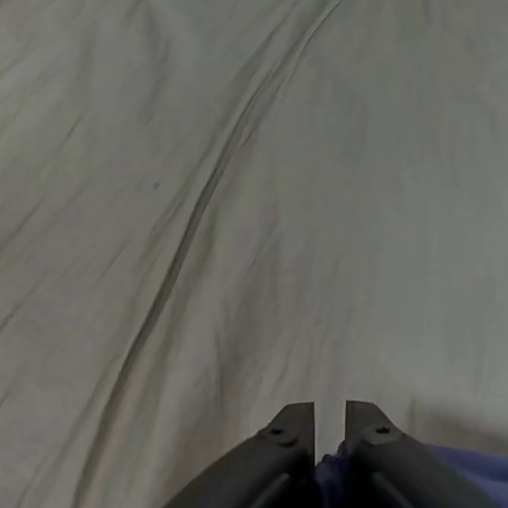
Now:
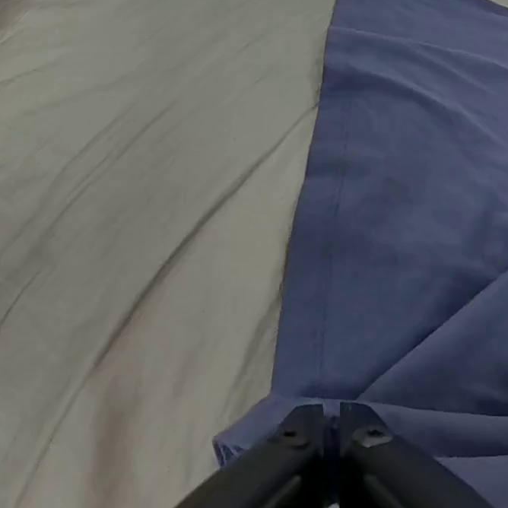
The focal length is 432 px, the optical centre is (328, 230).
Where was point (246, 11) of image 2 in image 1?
[2, 261]
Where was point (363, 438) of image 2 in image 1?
on the gripper
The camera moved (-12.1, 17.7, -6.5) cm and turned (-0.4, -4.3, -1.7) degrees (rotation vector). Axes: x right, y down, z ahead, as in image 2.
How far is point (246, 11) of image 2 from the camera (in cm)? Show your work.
In image 1: (2, 261)
Lens distortion: too large to triangulate
Estimated depth ≈ 29.7 cm
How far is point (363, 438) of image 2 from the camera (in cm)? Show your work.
In image 1: it moves with the camera, so can't triangulate
Estimated depth ≈ 8.8 cm
